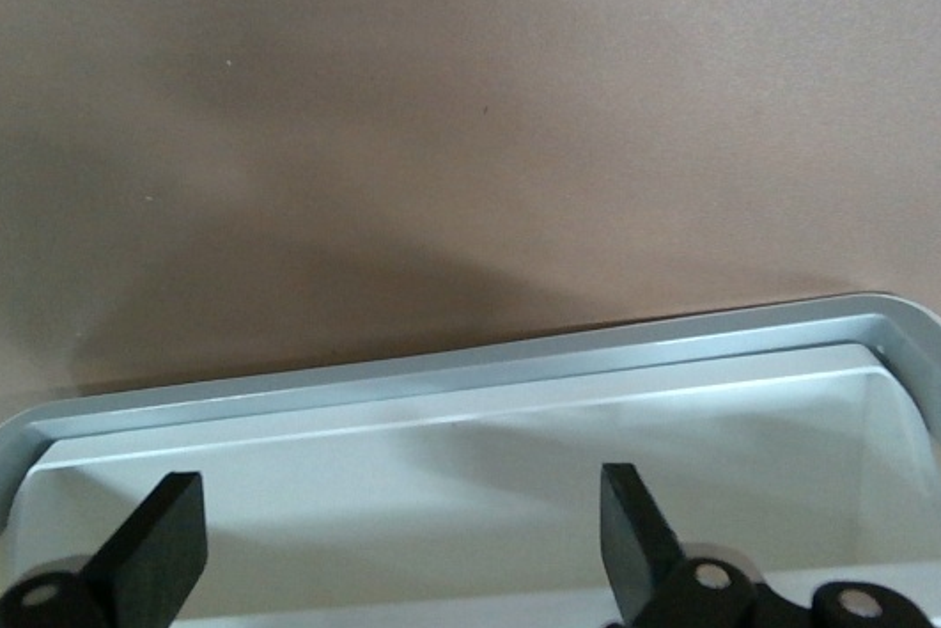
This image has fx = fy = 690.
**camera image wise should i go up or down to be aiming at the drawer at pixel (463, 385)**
up

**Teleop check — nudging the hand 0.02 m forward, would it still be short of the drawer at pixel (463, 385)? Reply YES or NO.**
YES

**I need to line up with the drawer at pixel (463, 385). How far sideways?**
right: 0.014 m

